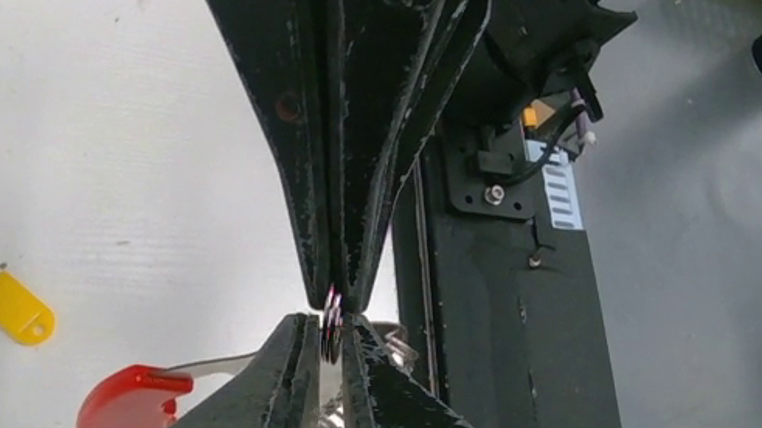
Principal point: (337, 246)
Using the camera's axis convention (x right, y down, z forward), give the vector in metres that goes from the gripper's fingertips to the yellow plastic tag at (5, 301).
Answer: (-0.171, 0.010, 0.201)
